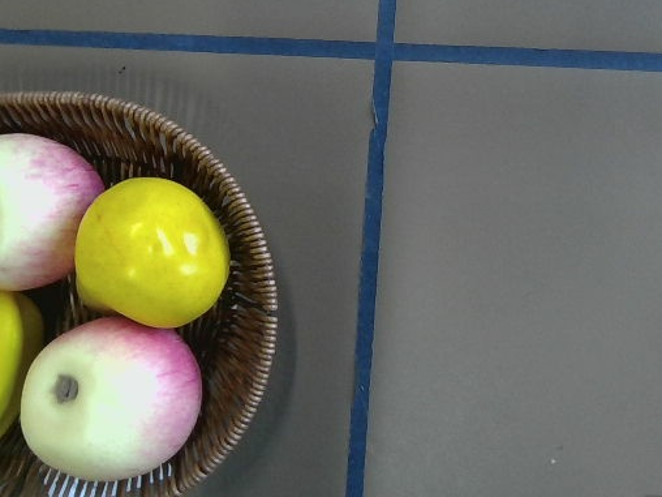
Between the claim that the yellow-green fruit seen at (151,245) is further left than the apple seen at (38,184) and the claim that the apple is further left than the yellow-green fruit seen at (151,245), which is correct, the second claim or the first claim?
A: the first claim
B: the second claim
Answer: B
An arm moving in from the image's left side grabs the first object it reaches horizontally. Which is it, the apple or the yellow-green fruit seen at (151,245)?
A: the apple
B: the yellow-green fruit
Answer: A
